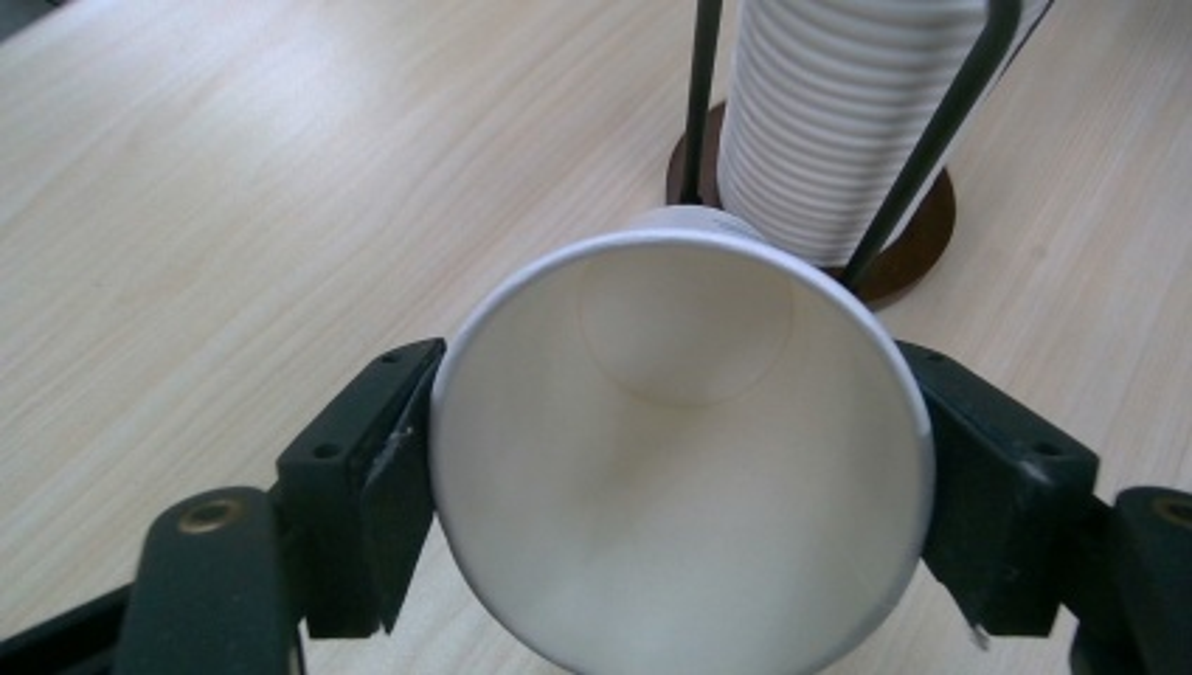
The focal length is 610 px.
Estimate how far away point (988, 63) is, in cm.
12.4
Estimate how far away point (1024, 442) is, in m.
0.066
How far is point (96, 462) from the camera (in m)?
0.203
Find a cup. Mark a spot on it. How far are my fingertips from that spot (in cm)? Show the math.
Where the fingertips would meet: pixel (648, 378), depth ≈ 11.4 cm
Cup: pixel (684, 471), depth ≈ 12.1 cm
Ahead = object depth - fingertip depth = 12.1 - 11.4 = 0.7 cm
Right of the fingertips ≈ 0.8 cm
Down from the fingertips ≈ 1.9 cm
Straight-line distance = sqrt(ahead^2 + right^2 + down^2) = sqrt(0.7^2 + 0.8^2 + 1.9^2) = 2.2 cm
